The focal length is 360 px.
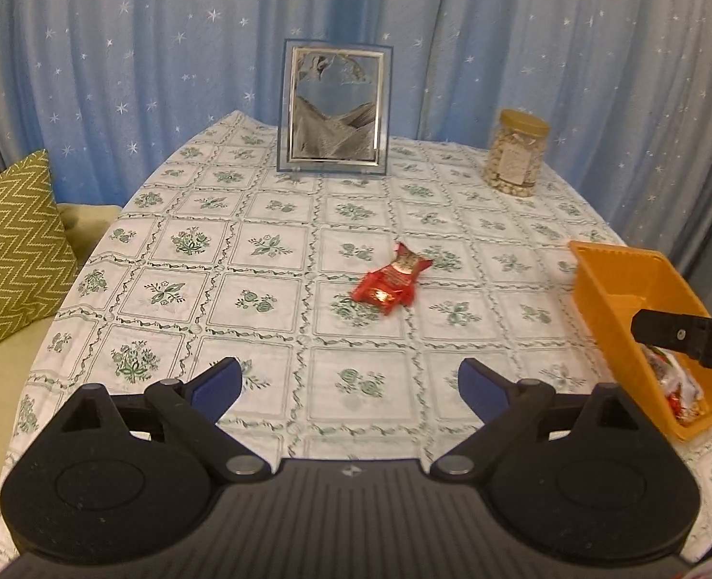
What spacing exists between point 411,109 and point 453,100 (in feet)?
0.421

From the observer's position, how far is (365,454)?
0.796ft

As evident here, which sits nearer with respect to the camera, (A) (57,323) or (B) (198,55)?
(A) (57,323)

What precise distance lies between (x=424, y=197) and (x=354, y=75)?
0.721 feet

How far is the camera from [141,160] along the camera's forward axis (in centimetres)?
77.2

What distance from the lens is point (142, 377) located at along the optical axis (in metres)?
0.260

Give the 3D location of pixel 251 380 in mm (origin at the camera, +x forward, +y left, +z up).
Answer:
(278, 85, -75)

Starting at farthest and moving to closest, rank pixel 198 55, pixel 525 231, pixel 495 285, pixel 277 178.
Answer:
pixel 198 55
pixel 277 178
pixel 525 231
pixel 495 285

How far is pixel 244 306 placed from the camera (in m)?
0.335

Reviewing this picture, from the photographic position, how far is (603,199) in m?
0.865

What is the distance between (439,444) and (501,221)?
0.367 meters

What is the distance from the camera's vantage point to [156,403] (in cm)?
7.9

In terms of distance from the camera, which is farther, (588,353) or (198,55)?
(198,55)

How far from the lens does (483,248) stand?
1.462 ft

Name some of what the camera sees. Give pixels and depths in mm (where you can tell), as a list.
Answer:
- red snack packet [389,282]: 360 mm
- green zigzag cushion [16,244]
- gold lid [525,122]: 509 mm

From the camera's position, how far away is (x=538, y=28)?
0.579 m

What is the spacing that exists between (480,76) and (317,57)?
469 mm

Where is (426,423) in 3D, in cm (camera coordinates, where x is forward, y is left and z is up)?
(26.6, -5.5, -10.6)
